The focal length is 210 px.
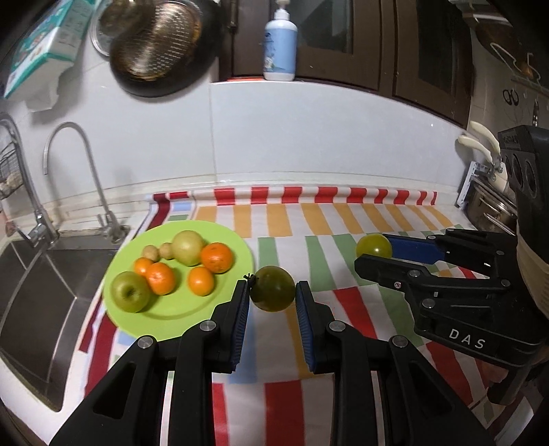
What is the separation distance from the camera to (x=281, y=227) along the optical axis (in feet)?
1.21

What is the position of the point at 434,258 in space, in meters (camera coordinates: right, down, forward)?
(0.126, 0.019, 0.127)

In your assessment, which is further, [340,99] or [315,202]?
[315,202]

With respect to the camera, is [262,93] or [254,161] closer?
[262,93]

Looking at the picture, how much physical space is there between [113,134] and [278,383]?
514 millimetres

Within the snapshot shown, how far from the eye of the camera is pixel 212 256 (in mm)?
251

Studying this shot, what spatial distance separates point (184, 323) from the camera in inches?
7.93

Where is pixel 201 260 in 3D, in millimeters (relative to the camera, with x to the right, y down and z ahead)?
(-88, 35, 255)

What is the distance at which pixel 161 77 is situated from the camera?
24.4cm

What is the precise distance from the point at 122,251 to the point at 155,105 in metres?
0.27

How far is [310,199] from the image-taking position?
439 millimetres

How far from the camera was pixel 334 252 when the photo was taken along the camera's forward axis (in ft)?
1.05

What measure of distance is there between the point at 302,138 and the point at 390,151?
21.5 centimetres

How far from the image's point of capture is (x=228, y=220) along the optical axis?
38.5 centimetres

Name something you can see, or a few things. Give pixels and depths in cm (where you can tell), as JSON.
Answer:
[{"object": "stalk", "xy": [250, 278], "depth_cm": 12.1}, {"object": "green apple", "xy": [130, 292], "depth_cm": 18.9}, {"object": "soap bottle", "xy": [280, 45]}, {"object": "steel sink", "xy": [31, 292]}, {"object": "pear", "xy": [187, 243], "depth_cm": 26.3}, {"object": "green plate", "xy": [165, 309], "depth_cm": 22.2}]

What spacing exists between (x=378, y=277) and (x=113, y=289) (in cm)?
25.8

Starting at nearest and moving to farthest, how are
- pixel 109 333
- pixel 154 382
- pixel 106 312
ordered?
pixel 154 382 < pixel 109 333 < pixel 106 312

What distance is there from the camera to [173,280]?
0.24 metres
